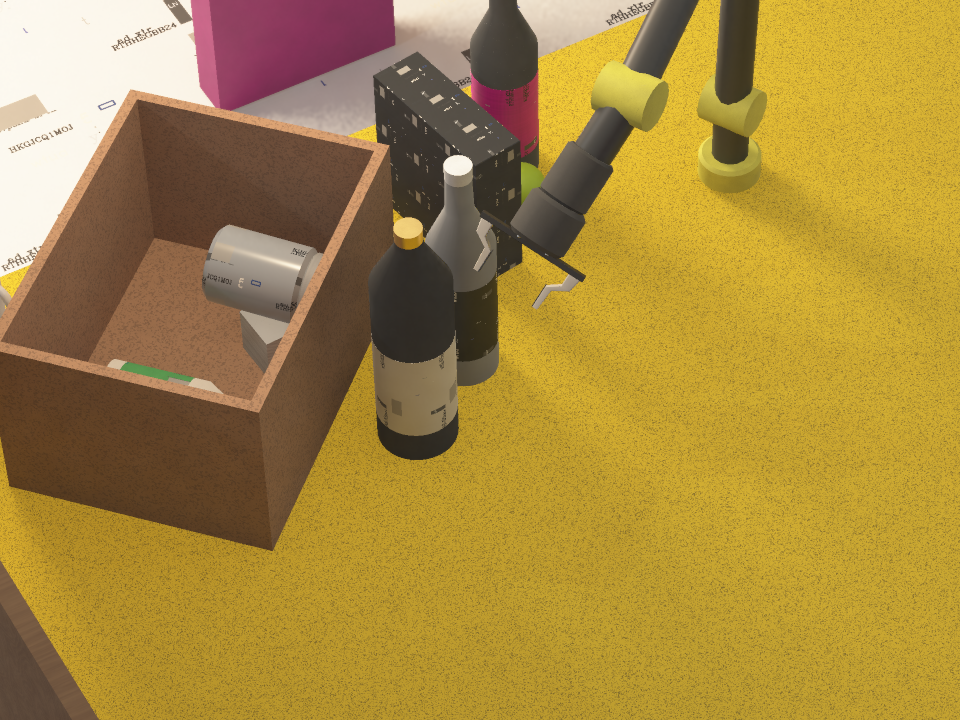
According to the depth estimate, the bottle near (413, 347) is 12.0 feet from the camera.
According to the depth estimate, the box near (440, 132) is 12.6 feet from the camera.
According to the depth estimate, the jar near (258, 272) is 12.4 feet from the camera.
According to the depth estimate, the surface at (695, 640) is 11.9 feet from the camera.
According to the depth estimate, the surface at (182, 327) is 12.8 feet from the camera.
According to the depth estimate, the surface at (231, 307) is 12.6 feet from the camera.
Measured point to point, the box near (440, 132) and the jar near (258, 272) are 0.8 feet apart.
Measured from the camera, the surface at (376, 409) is 12.4 feet away.
